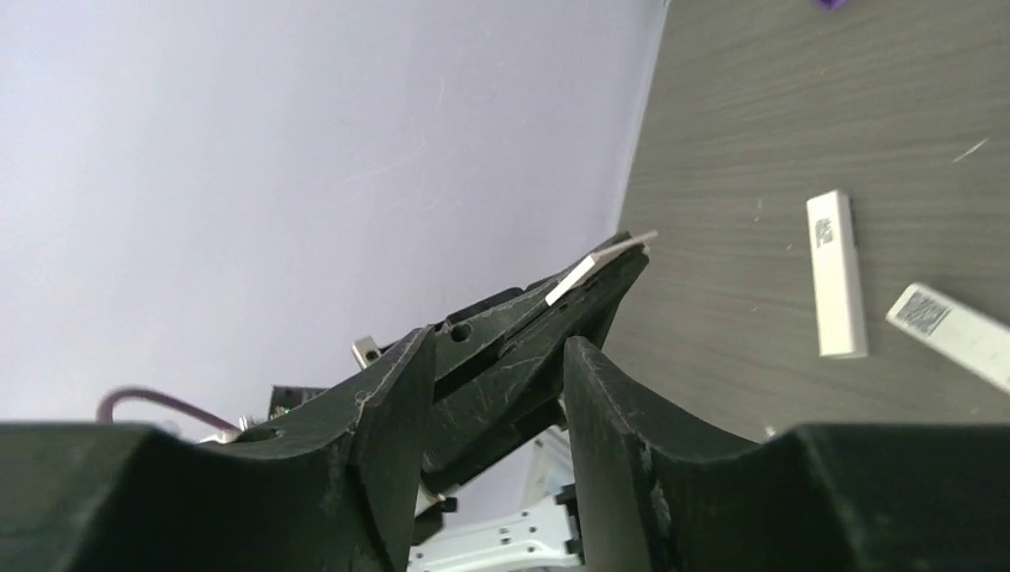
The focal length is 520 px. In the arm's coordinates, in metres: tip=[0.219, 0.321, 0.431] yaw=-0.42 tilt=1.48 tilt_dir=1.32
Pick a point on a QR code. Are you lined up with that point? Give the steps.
QR code: pixel (923, 312)
Going straight down, the gripper lands: right of the image
Gap right in the image: about -0.041 m
Gap up in the image: about 0.120 m
Image right, in the arm's axes = (cos(yaw), sin(yaw)) = (cos(-0.42), sin(-0.42)) = (0.913, -0.408)
Image up, in the arm's axes = (-sin(yaw), cos(yaw)) = (0.408, 0.913)
Move = gap right * image right + gap up * image up = -0.041 * (0.913, -0.408) + 0.120 * (0.408, 0.913) = (0.012, 0.126) m
New position = tip + move = (0.219, 0.321) + (0.012, 0.126) = (0.231, 0.447) m
Length of the move = sqrt(0.012^2 + 0.126^2) = 0.127 m
Lined up (within 0.02 m)? 0.127 >= 0.02, so no
